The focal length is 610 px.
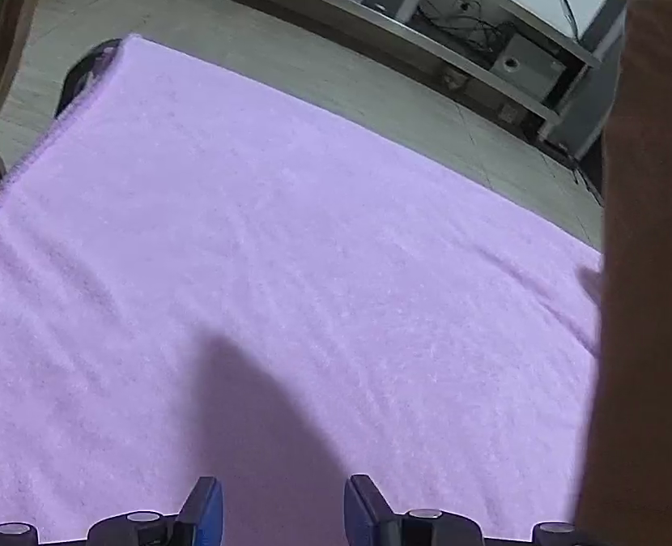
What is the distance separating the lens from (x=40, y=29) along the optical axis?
53.13 inches

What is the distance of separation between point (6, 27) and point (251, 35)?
165.5 centimetres

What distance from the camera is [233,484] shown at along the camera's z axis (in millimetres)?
254

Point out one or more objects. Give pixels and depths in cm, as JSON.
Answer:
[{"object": "pink towel", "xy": [257, 279], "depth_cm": 36.6}]

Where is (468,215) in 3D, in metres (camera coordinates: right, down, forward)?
(0.133, -0.060, 0.596)

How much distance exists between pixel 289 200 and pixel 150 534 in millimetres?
372

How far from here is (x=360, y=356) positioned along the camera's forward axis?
360mm

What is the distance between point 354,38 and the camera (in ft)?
7.639

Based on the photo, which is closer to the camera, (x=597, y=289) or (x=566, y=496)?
(x=566, y=496)

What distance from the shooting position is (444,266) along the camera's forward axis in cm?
49.2

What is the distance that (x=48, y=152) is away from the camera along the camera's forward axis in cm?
36.3

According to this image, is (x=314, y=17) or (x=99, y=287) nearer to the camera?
(x=99, y=287)

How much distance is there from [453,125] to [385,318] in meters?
1.850

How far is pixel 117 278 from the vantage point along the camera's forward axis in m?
0.313

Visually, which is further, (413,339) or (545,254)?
(545,254)

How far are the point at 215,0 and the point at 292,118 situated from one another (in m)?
1.740

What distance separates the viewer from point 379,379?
352 mm

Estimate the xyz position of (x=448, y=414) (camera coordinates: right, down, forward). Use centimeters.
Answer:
(7.0, 8.6, 36.1)
